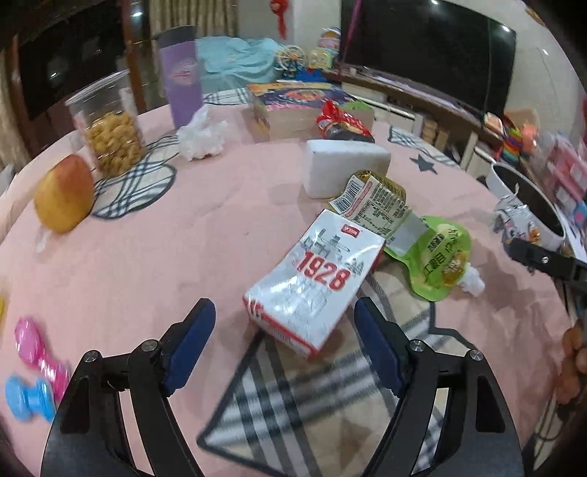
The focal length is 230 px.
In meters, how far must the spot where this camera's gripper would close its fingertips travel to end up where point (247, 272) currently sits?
0.036

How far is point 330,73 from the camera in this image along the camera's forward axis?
123.3 cm

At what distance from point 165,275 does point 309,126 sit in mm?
263

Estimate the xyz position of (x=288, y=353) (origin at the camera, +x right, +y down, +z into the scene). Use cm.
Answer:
(0.4, 6.4, 11.9)

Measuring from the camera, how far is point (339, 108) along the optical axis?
0.932 feet

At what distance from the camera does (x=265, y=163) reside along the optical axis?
247 millimetres

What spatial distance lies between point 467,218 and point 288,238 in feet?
0.683

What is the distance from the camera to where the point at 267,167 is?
240mm

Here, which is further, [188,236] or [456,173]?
[456,173]

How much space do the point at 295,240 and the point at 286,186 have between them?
0.070m

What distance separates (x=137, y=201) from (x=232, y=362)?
192 mm

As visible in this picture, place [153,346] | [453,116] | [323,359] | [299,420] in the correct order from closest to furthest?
[153,346] < [299,420] < [323,359] < [453,116]

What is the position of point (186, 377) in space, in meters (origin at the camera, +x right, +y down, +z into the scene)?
(-0.038, 0.054, 0.072)

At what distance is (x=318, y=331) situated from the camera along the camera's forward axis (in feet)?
0.317

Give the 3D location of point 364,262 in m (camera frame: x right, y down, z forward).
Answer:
(0.046, 0.012, 0.121)

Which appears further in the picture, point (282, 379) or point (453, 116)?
point (453, 116)

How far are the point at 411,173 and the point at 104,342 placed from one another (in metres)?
0.357

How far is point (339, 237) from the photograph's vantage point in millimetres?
132

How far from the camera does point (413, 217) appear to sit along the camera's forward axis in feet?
0.482

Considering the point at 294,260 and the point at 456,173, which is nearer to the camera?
the point at 294,260

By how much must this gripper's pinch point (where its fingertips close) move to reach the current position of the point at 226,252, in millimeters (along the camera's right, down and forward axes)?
(-41, -27, 34)

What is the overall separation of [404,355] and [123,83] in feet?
1.323

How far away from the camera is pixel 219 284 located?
0.482 ft

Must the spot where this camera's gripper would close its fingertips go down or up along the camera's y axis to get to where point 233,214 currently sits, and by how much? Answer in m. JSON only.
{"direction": "up", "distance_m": 0.058}

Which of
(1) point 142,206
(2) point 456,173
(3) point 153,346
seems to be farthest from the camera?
(2) point 456,173

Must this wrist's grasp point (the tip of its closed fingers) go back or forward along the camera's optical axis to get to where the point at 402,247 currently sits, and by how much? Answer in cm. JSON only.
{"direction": "forward", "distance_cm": 2.3}

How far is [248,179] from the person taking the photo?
22.5 centimetres
